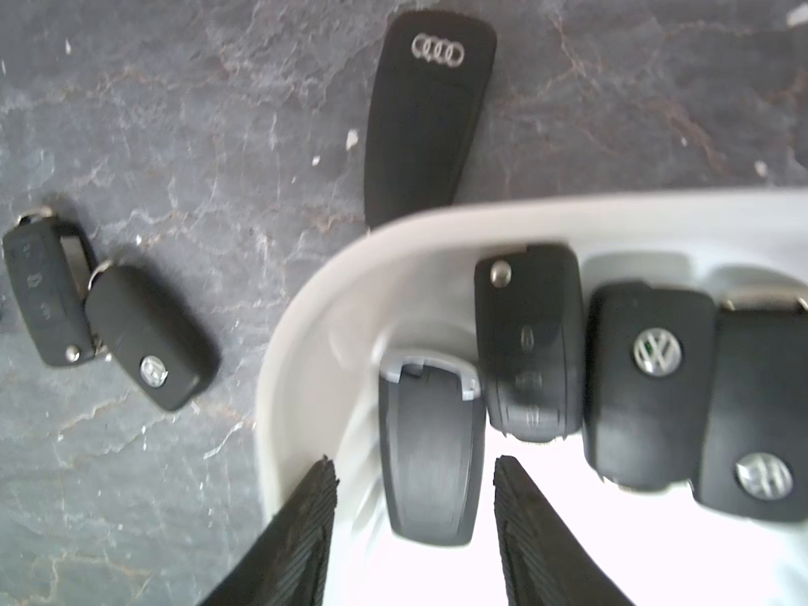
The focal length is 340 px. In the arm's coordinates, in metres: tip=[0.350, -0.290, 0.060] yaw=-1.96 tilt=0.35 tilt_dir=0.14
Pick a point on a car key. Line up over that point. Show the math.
Car key: at (428, 452)
Going straight down, the gripper lands at: (427, 428)
Gap right in the image ≈ 0.001 m
Gap up in the image ≈ -0.009 m
Image right, in the arm's axes = (cos(yaw), sin(yaw)) = (cos(-1.96), sin(-1.96)) = (-0.379, -0.925)
Image up, in the arm's axes = (-sin(yaw), cos(yaw)) = (0.925, -0.379)
Move = gap right · image right + gap up · image up = 0.001 · (-0.379, -0.925) + (-0.009) · (0.925, -0.379) = (-0.009, 0.002) m
New position = tip + move = (0.350, -0.290) + (-0.009, 0.002) = (0.341, -0.288) m
Length of the move = √((-0.009)² + 0.002²) = 0.009 m
Lined up before moving (within 0.02 m)? 0.009 < 0.02, so yes
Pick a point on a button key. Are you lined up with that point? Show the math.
Button key: at (527, 342)
Going straight down, the gripper lands at: (427, 428)
Gap right in the image ≈ 0.032 m
Gap up in the image ≈ 0.032 m
Image right, in the arm's axes = (cos(yaw), sin(yaw)) = (cos(-1.96), sin(-1.96)) = (-0.379, -0.925)
Image up, in the arm's axes = (-sin(yaw), cos(yaw)) = (0.925, -0.379)
Move = gap right · image right + gap up · image up = 0.032 · (-0.379, -0.925) + 0.032 · (0.925, -0.379) = (0.017, -0.042) m
New position = tip + move = (0.350, -0.290) + (0.017, -0.042) = (0.367, -0.332) m
Length of the move = √(0.017² + (-0.042)²) = 0.045 m
Lined up (within 0.02 m)? 0.045 ≥ 0.02, so no
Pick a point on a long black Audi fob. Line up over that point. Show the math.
Long black Audi fob: at (428, 131)
Going straight down, the gripper lands at: (427, 428)
Gap right in the image ≈ 0.000 m
Gap up in the image ≈ 0.093 m
Image right, in the arm's axes = (cos(yaw), sin(yaw)) = (cos(-1.96), sin(-1.96)) = (-0.379, -0.925)
Image up, in the arm's axes = (-sin(yaw), cos(yaw)) = (0.925, -0.379)
Move = gap right · image right + gap up · image up = 0.000 · (-0.379, -0.925) + 0.093 · (0.925, -0.379) = (0.086, -0.035) m
New position = tip + move = (0.350, -0.290) + (0.086, -0.035) = (0.436, -0.325) m
Length of the move = √(0.086² + (-0.035)²) = 0.093 m
Lined up before moving (within 0.02 m)? 0.093 ≥ 0.02, so no
